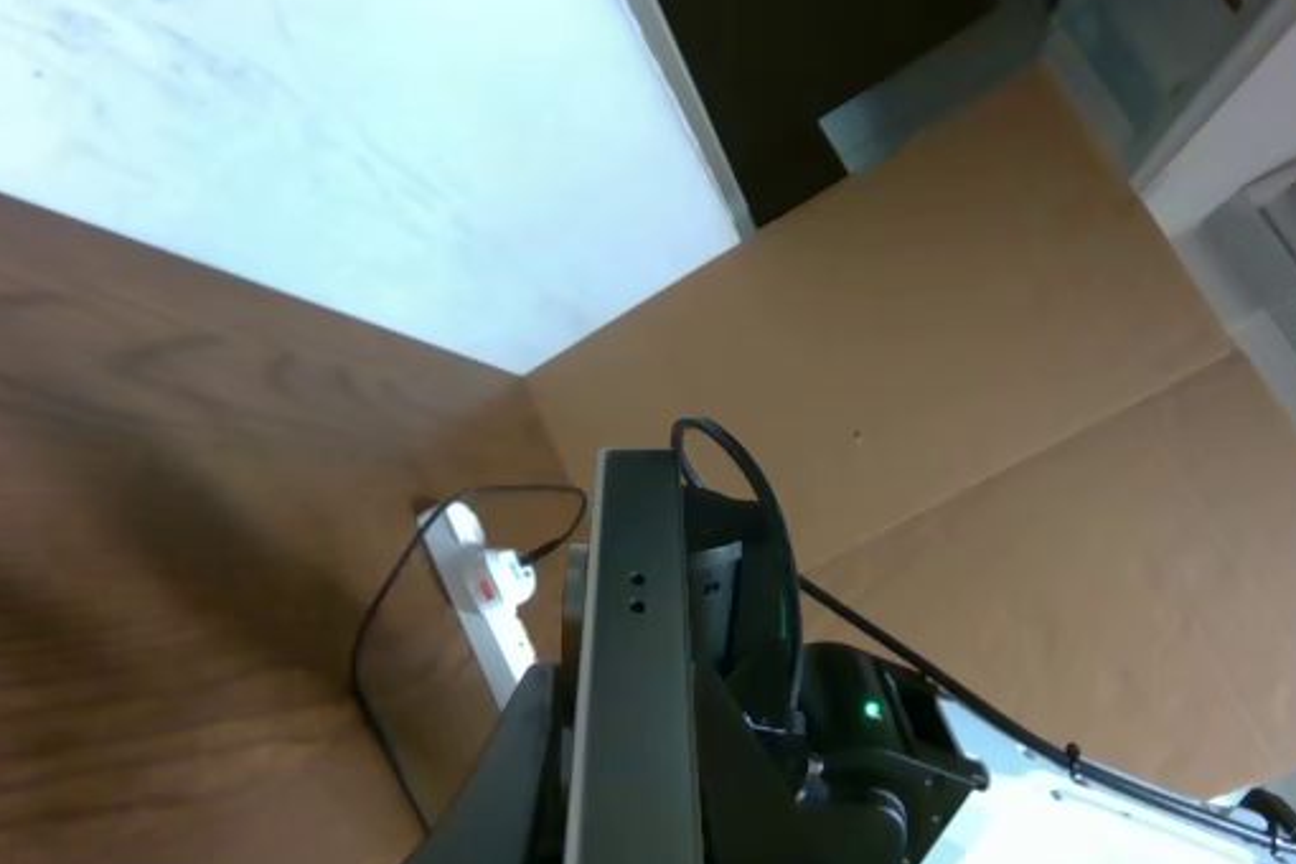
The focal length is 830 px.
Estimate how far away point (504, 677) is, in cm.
66.3
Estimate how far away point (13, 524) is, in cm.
36.8
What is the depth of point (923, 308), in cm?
97.7
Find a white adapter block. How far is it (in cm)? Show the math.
Location: (491, 583)
Edge pixels: (458, 613), (534, 578)
Size in the image = sqrt((534 - 458)**2 + (613 - 578)**2) = 84 px
Real size ~ 6.7 cm
Depth = focal length * real size / size in the image = 830 * 6.7 / 84 = 66.2 cm
